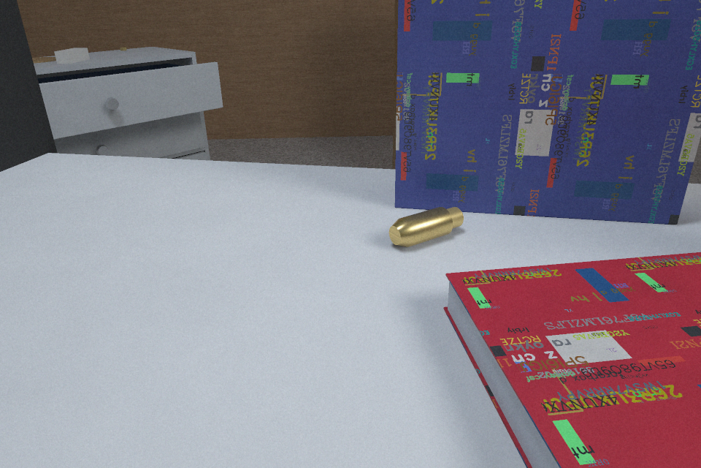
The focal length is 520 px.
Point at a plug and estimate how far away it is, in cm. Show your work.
Pixel: (425, 226)
Endpoints: (422, 212), (430, 239)
Size in the image = sqrt((430 - 422)**2 + (239 - 212)**2) = 28 px
Real size ~ 1.8 cm
Distance from the camera = focal length * real size / size in the image = 520 * 1.8 / 28 = 33.4 cm
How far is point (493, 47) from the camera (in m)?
0.33
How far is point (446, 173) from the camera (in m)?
0.38
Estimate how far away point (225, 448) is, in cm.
19.1
